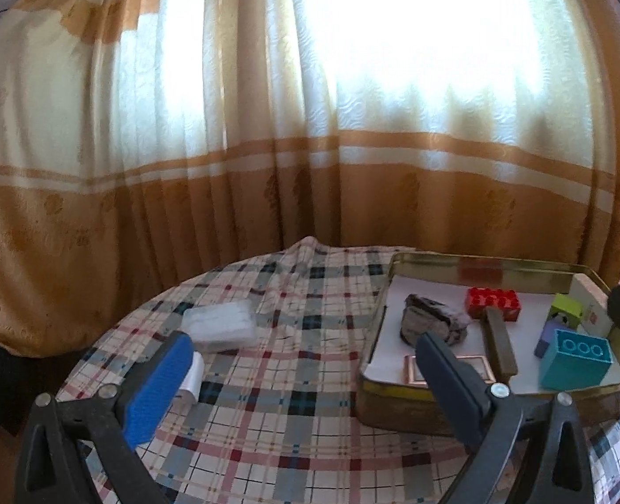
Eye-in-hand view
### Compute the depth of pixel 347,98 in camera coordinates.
Roughly 43.7cm from the viewpoint.

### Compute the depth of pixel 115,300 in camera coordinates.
Roughly 92.8cm from the viewpoint.

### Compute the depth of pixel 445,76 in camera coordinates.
Roughly 36.8cm from the viewpoint.

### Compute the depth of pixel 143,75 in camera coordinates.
Roughly 69.7cm from the viewpoint.

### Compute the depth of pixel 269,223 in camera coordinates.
Roughly 62.5cm from the viewpoint.

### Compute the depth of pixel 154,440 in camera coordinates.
Roughly 14.3cm from the viewpoint.

